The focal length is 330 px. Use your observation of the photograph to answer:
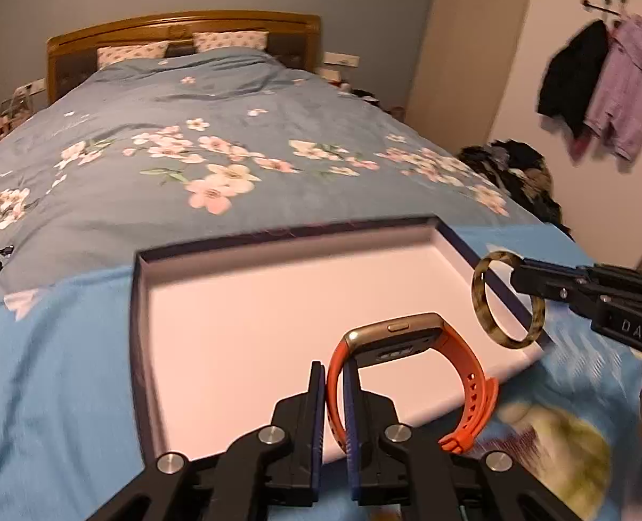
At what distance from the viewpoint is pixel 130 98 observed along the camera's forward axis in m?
0.97

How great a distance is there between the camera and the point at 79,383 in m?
0.17

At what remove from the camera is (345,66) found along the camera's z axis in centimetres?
209.0

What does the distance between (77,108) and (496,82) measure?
2.18 m

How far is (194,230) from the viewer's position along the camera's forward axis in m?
0.42

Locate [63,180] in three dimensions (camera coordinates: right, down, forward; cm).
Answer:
(-48.2, -16.1, 46.3)

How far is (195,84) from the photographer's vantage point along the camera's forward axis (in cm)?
129.5

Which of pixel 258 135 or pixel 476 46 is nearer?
pixel 258 135

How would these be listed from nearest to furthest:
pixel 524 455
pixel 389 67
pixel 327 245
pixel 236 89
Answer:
pixel 524 455 → pixel 327 245 → pixel 236 89 → pixel 389 67

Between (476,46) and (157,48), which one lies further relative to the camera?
(476,46)

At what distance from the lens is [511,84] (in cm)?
148.5

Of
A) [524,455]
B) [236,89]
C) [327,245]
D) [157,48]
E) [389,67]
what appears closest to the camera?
[524,455]

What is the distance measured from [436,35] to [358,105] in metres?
1.43

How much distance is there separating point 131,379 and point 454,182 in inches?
31.38

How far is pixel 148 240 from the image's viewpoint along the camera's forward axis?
15.41 inches

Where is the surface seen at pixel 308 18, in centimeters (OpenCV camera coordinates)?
(-9.8, -161.1, 173.6)

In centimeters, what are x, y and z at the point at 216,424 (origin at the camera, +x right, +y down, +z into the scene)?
(-6.3, 9.6, 17.0)

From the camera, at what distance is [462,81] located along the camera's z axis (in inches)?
71.60

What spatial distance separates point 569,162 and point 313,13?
180.8 cm

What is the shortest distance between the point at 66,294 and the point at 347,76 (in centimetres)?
241.3

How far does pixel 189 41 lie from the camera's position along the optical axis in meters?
1.53

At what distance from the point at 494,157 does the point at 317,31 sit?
139.3 cm
